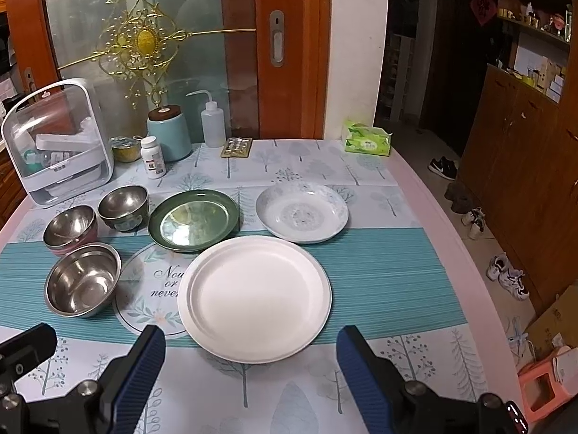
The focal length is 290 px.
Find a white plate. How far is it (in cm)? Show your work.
Position in the image: (255, 297)
Endpoints: (177, 299), (331, 299)
Apparent size = 331 − 177 = 154 px
Actual size ≈ 22.4 cm
Distance = focal length × actual size / apparent size = 290 × 22.4 / 154 = 42.2 cm
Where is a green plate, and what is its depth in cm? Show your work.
Position in the image: (193, 220)
Endpoints: (154, 240), (232, 200)
Apparent size = √((232 − 154)² + (240 − 200)²) = 88 px
Actual size ≈ 17.0 cm
Distance = focal length × actual size / apparent size = 290 × 17.0 / 88 = 56.0 cm
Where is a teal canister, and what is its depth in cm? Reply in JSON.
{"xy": [167, 124], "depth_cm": 63.9}
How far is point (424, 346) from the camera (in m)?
0.36
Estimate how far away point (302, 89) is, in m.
0.69
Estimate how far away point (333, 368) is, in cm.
35.1
